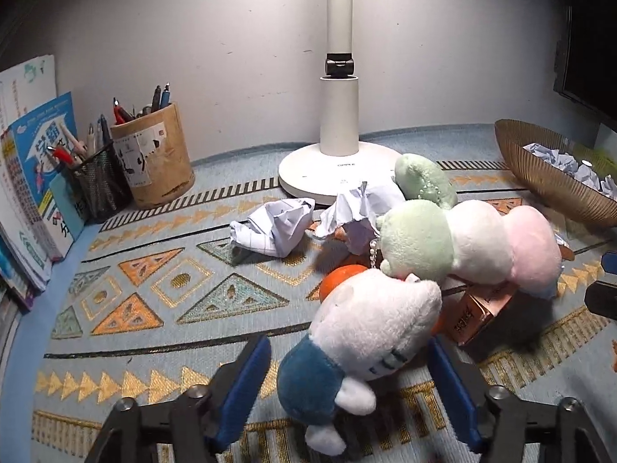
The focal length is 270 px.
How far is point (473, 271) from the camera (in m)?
0.135
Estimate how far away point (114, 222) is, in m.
0.270
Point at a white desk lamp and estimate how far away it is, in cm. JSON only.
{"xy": [316, 171], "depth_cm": 29.4}
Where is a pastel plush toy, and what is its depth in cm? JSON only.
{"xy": [375, 321], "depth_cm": 9.6}
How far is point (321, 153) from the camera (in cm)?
33.4
